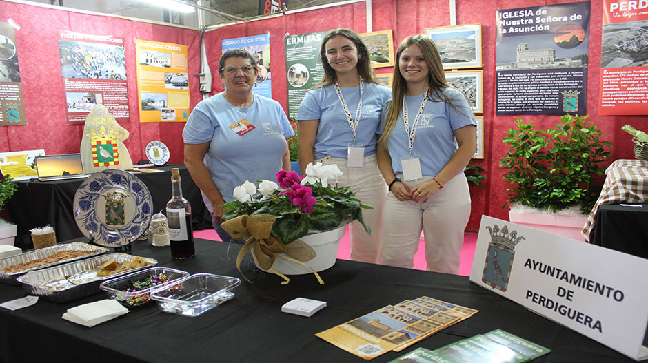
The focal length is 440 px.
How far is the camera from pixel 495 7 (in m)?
4.09

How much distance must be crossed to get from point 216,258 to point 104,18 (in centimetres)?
442

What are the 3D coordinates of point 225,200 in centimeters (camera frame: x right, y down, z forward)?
(-47, 9, 211)

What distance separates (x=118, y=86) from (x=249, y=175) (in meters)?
3.76

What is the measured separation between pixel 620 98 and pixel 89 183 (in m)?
3.95

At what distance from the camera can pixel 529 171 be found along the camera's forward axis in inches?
156

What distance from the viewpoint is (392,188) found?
2.15 metres

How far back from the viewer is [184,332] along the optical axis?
1.05 m

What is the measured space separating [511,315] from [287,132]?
5.10 ft

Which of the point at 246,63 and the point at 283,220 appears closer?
the point at 283,220

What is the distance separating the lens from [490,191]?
4.35 meters

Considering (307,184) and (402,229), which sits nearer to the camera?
(307,184)

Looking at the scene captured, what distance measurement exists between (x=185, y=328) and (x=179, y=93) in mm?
5096

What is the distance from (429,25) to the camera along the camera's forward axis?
4.41 meters

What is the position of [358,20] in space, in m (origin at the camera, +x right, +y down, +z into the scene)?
(0.37, -1.73, 4.76)

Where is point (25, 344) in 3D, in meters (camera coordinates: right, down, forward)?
(-0.79, 0.43, 1.17)

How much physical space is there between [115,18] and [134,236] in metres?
4.26

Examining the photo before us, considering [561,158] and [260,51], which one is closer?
[561,158]

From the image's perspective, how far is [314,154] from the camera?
2324 mm

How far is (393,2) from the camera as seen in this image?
4.50 metres

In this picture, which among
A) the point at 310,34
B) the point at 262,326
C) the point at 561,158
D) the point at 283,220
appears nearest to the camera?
the point at 262,326

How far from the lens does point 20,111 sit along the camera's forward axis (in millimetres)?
4281

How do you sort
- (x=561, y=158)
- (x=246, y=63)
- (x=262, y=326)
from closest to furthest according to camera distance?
(x=262, y=326), (x=246, y=63), (x=561, y=158)
